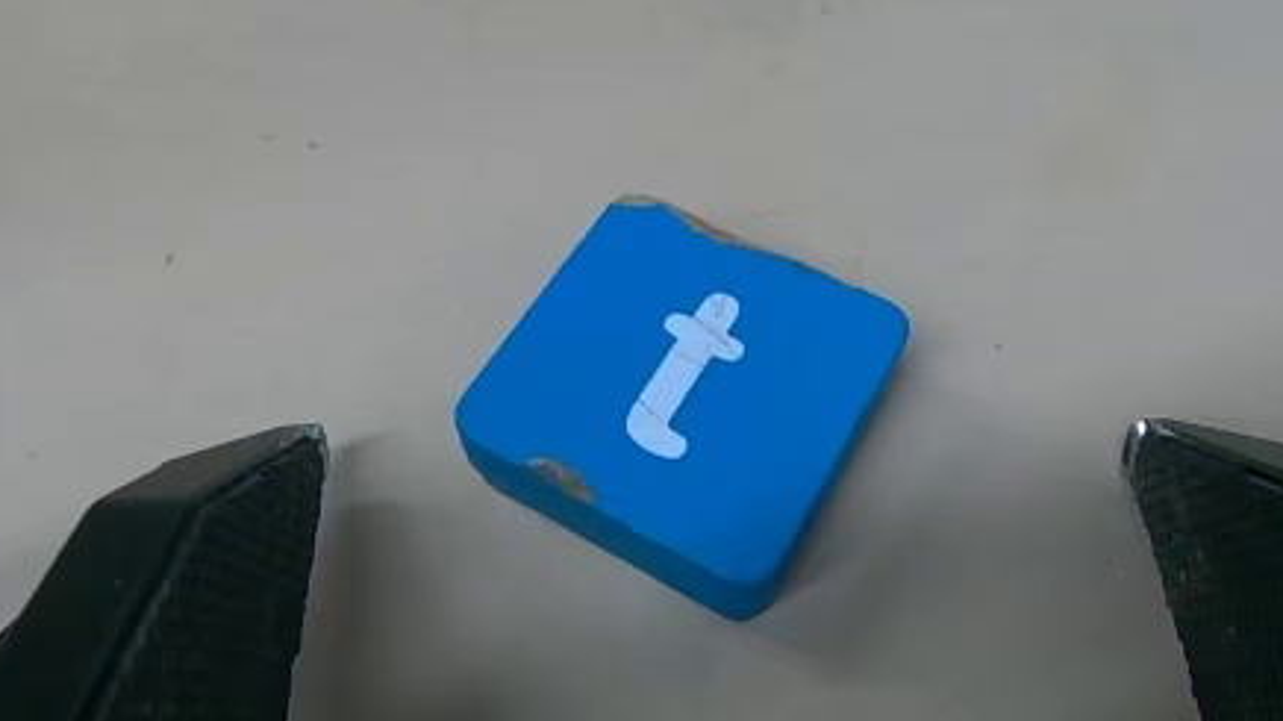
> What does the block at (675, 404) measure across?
about 31 millimeters
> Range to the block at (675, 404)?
about 101 millimeters
